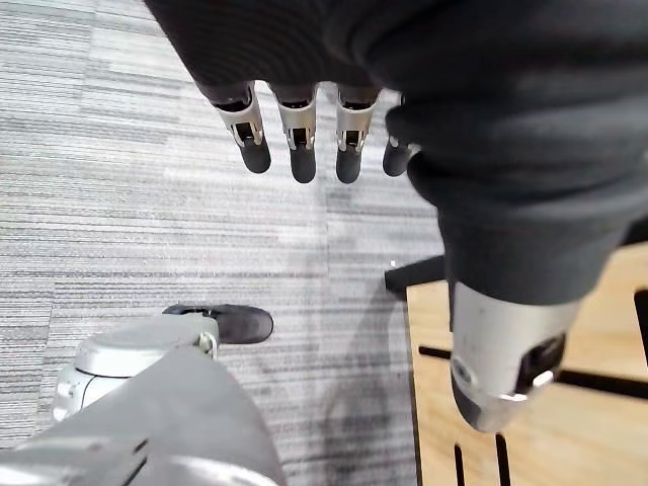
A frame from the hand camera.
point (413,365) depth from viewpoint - 0.562 meters.
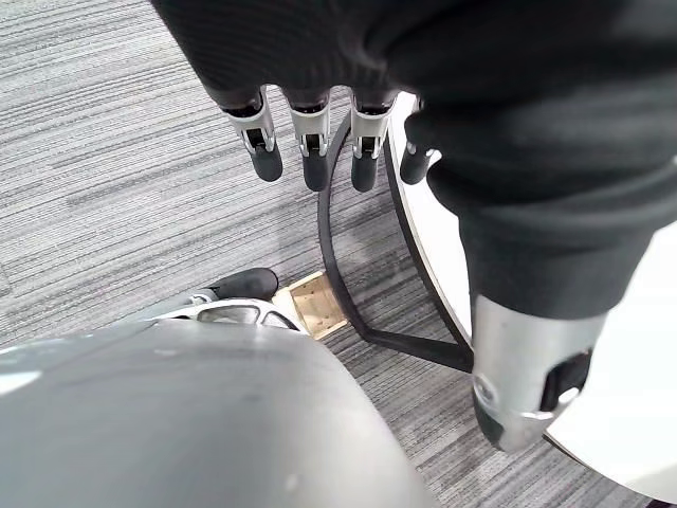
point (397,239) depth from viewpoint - 0.650 meters.
